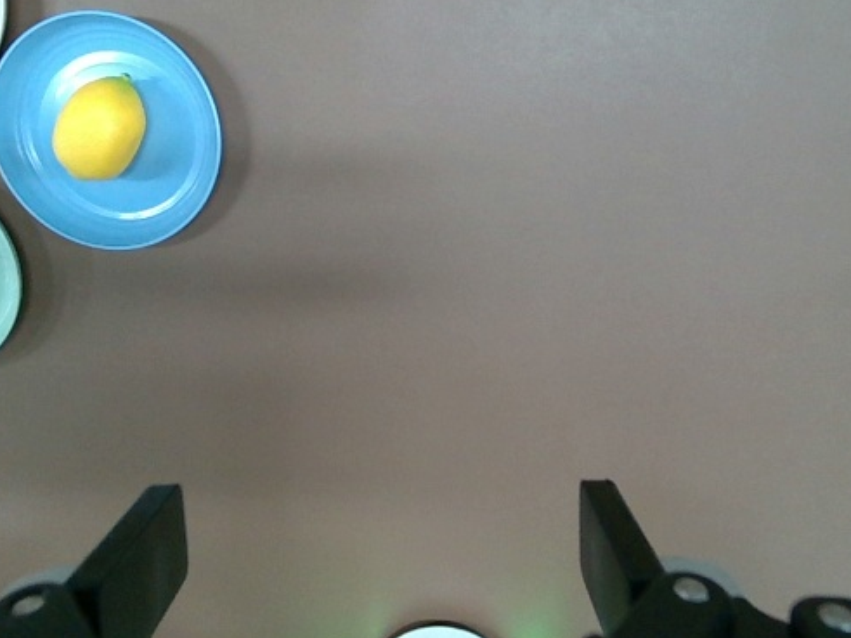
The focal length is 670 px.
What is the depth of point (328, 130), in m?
0.585
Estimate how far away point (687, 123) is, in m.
0.572
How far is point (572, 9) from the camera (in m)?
0.552
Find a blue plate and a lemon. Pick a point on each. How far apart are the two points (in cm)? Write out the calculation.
Blue plate: at (130, 210), depth ≈ 60.1 cm
Lemon: at (103, 122), depth ≈ 52.1 cm
Difference in the image plane ≈ 6.6 cm
Depth difference = 60.1 - 52.1 = 8.0 cm
Distance = √(difference in the image plane² + depth difference²) = √(6.6² + 8.0²) = 10.4 cm
